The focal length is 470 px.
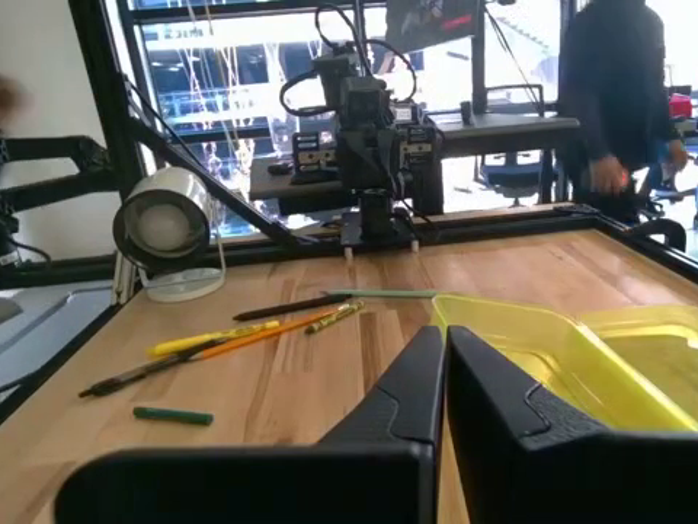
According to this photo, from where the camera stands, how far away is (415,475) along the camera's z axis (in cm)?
3.5

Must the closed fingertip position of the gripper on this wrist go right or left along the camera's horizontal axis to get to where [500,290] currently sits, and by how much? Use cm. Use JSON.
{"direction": "right", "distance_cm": 16.9}

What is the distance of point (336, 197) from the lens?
3.257 feet

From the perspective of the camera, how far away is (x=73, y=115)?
2690 millimetres

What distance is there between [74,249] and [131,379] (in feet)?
1.66

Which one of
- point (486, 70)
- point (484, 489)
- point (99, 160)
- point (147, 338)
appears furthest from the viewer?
point (486, 70)

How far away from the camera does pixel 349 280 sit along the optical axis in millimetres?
663

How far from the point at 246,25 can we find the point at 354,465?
362.1cm

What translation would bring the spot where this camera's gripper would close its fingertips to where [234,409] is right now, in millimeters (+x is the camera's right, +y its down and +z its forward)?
(-118, 107, 306)

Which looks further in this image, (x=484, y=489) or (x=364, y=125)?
(x=364, y=125)

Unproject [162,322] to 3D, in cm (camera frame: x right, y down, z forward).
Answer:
(-22.7, 7.4, 60.3)

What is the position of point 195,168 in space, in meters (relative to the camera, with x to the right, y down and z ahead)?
(-0.229, -0.142, 0.739)

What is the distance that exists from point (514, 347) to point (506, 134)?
77.5 cm

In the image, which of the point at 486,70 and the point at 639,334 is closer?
the point at 639,334

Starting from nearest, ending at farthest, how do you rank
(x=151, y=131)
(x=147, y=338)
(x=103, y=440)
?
(x=103, y=440)
(x=147, y=338)
(x=151, y=131)

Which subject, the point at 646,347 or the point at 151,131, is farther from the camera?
the point at 151,131

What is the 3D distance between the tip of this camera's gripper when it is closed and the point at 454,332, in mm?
9

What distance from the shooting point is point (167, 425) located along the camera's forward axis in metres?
0.41

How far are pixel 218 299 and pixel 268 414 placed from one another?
0.930 ft

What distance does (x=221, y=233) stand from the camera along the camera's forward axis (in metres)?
0.83

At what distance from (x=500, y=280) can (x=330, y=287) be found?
228mm

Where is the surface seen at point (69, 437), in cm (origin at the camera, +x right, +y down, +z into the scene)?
(-22.7, 14.4, 40.7)

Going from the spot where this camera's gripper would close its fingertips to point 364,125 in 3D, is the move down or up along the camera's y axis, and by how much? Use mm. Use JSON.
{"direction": "up", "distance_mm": 192}

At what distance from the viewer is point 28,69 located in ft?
8.46

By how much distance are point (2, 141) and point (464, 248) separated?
29.32 inches

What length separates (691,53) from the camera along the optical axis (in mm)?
2820

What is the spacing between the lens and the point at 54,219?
34.26 inches
